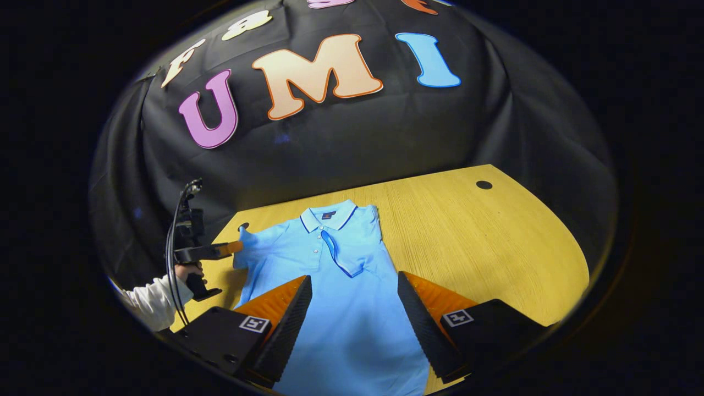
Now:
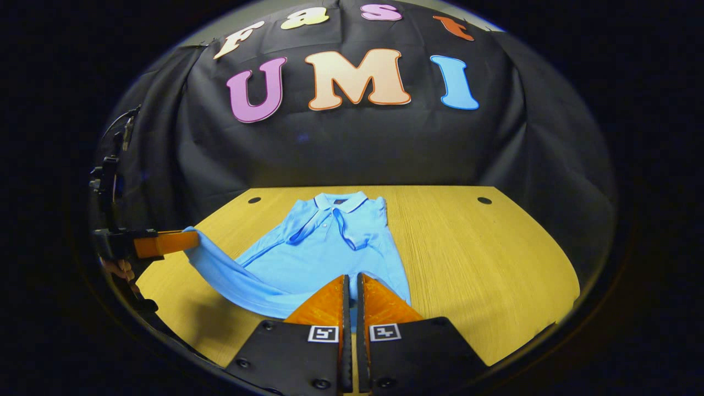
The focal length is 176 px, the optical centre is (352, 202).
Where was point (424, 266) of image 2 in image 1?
hidden
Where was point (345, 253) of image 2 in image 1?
[342, 282]
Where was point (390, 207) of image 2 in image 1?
[382, 214]
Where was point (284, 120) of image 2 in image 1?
[247, 137]
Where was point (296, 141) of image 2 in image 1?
[266, 156]
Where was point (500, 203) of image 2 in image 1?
[500, 186]
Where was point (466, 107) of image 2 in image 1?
[447, 84]
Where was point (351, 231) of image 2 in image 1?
[344, 254]
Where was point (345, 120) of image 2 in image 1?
[313, 123]
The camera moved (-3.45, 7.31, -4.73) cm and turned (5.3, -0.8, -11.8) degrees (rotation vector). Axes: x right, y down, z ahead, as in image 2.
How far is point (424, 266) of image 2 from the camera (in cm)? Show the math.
Match in image 1: hidden, so can't triangulate
Depth: about 27.2 cm
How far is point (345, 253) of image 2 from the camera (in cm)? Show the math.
Match in image 1: (342, 282)
Lens distortion: too large to triangulate
Depth: about 32.4 cm
